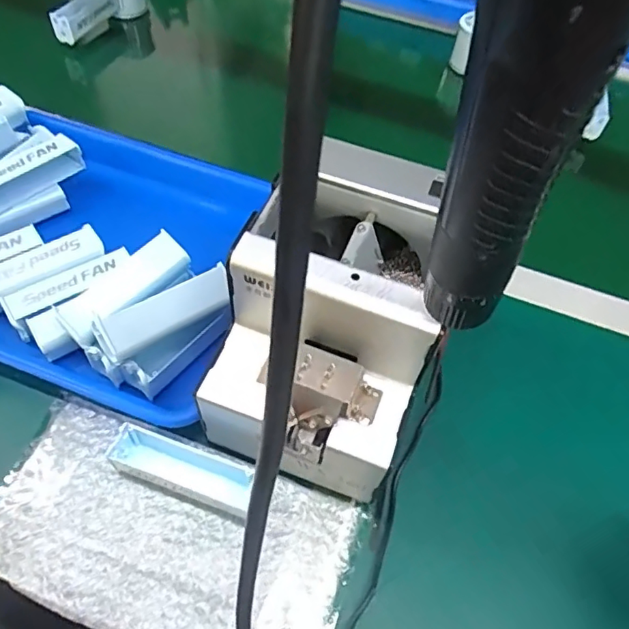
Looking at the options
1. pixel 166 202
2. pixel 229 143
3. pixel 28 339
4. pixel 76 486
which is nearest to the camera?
pixel 76 486

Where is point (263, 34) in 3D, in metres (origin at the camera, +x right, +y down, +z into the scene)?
(-0.089, -0.488, 0.932)

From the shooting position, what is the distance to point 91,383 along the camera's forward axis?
39.8 centimetres

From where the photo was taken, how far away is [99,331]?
375mm

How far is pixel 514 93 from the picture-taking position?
14.3 centimetres

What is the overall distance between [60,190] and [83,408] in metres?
0.215

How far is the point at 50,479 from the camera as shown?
36.2cm

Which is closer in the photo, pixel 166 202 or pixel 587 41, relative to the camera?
pixel 587 41

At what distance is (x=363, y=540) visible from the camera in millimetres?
353

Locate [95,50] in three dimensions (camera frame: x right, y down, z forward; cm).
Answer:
(-29.3, -35.2, 71.4)

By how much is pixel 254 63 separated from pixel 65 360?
0.738m

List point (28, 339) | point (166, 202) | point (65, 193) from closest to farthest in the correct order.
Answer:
point (28, 339) → point (65, 193) → point (166, 202)

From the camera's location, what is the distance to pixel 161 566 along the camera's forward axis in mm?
335

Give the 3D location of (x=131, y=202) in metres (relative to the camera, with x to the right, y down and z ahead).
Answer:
(-0.199, -0.121, 0.580)

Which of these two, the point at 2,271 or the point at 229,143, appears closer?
the point at 2,271

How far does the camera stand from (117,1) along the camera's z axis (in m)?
0.683

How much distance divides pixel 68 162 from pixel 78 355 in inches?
7.59

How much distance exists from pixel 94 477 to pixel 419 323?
0.245m

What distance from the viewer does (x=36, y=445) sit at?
1.221 ft

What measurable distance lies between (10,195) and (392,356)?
0.358 meters

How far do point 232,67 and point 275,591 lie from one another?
87.2 centimetres

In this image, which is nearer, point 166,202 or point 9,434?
point 9,434

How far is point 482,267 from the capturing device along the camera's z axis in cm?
20.2
